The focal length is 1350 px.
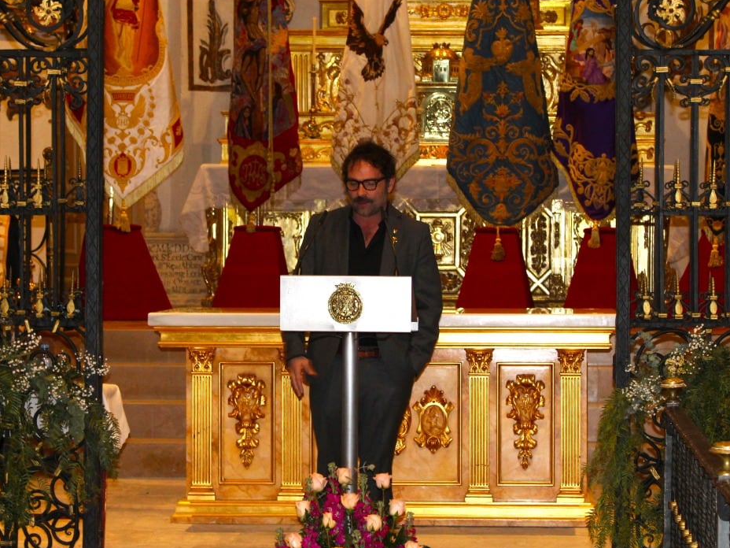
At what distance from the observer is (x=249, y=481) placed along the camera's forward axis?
6.68 metres

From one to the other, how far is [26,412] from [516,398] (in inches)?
96.6

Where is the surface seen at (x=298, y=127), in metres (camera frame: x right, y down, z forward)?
(-0.51, -1.11, 10.27)

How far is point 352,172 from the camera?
4.98 m

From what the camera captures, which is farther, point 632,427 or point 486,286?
point 486,286

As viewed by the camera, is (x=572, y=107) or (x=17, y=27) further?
(x=572, y=107)

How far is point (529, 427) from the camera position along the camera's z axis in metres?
6.67

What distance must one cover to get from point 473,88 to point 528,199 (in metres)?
0.71

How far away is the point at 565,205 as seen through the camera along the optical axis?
33.5 feet

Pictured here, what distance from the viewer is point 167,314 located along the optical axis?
21.8ft

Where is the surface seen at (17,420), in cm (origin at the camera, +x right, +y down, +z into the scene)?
(-137, 58, 536)

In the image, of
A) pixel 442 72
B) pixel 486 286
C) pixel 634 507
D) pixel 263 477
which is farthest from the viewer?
pixel 442 72

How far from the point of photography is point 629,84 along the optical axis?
5.43 metres

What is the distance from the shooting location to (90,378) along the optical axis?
18.3 ft

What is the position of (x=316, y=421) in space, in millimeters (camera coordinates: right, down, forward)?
(-184, 562, 5152)

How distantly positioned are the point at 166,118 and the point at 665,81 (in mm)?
4265

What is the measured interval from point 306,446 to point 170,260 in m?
5.41

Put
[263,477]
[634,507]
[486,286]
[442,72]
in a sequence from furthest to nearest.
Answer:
[442,72]
[486,286]
[263,477]
[634,507]

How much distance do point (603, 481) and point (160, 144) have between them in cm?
456

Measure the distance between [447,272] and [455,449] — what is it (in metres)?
3.67

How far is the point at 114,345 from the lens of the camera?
913 cm

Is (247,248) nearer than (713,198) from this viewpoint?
No

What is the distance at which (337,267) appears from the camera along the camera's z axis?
17.1 ft
